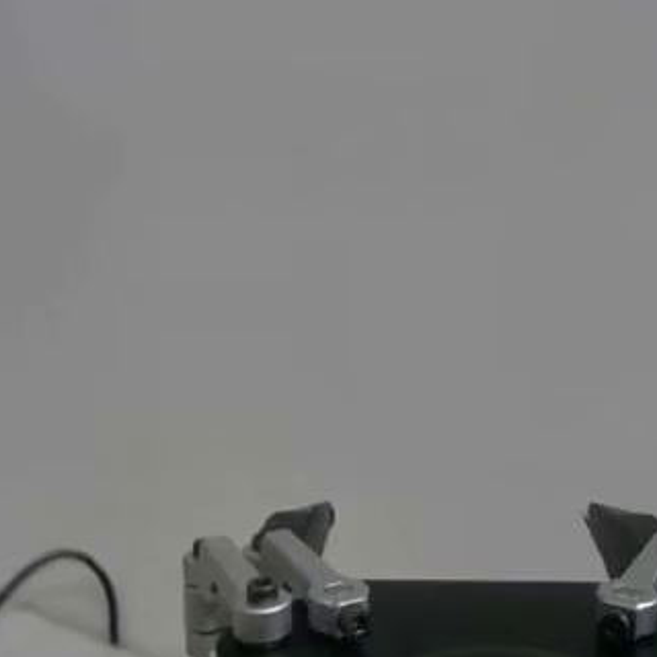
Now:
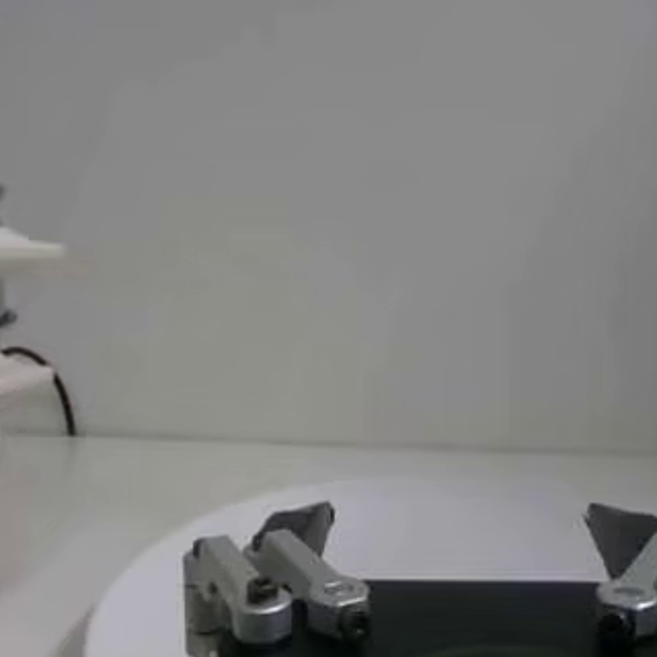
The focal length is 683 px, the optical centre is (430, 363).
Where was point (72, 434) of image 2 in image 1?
[114, 643]
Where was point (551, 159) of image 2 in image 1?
out of view
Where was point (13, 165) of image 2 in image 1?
[107, 334]
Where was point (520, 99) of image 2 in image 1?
out of view
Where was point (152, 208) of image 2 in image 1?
[235, 410]
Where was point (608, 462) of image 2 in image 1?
out of view
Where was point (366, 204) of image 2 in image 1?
[486, 458]
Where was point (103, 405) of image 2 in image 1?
[149, 620]
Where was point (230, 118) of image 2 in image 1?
[337, 320]
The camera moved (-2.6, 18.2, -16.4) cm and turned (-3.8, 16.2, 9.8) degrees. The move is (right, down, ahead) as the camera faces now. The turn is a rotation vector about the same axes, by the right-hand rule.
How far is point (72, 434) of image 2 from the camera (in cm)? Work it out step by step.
Same point in image 1: (114, 643)
Lens distortion: small
Without the rotation = (114, 643) rotated by (3.8, -16.2, -9.8) degrees = (-85, 712)
Parallax in y = 712 - 434 = 278 px
Pixels from centre = 712 - 363 = 349 px
Depth = (focal length * move down - pixels from centre * move ahead) / parallax = (683 * 18.2 - 349 * (-16.4)) / 278 = (12430.6 - (-5723.6)) / 278 = 18154.2 / 278 = 65.3 cm
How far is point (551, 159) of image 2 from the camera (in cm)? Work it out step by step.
Same point in image 1: out of view, so can't triangulate
Depth by eye ~ 61.6 cm
